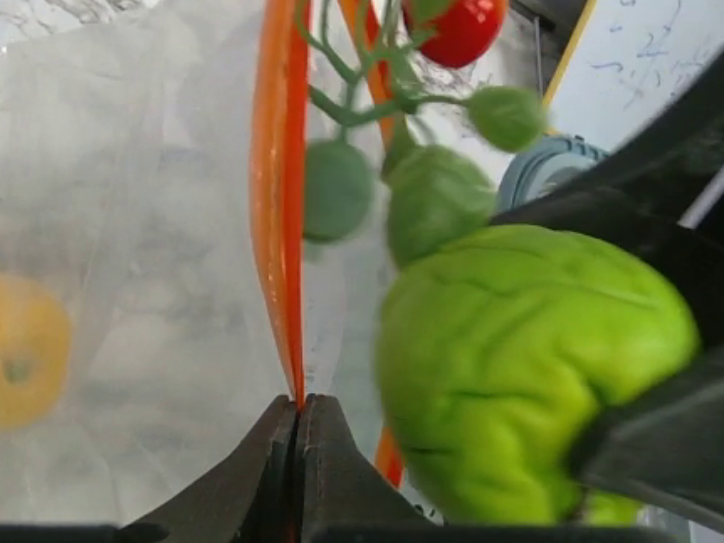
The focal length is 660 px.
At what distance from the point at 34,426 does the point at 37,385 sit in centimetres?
2.0

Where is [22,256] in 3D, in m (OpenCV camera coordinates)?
(-0.163, -0.007, 0.310)

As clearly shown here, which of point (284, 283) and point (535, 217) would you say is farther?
point (535, 217)

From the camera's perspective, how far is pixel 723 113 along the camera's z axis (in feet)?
0.590

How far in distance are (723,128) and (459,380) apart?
0.112 meters

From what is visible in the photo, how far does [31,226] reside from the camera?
315 millimetres

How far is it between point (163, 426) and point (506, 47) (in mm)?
500

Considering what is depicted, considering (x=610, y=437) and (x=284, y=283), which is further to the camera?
(x=284, y=283)

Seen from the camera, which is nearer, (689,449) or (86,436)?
(689,449)

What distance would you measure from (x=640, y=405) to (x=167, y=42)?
1.157ft

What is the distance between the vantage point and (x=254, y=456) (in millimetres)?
100

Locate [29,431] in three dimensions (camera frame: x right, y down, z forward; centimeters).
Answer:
(-15.8, 7.5, 29.9)

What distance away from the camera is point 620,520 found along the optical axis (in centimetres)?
12.6

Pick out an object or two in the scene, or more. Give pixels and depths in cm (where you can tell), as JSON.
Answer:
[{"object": "clear zip-top bag", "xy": [279, 168]}, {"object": "green round fruit", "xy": [529, 372], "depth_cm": 11.6}]

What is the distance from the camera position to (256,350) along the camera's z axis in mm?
394

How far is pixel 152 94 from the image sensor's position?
375mm

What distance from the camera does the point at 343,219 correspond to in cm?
15.5

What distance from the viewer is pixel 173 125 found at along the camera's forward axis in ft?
1.255
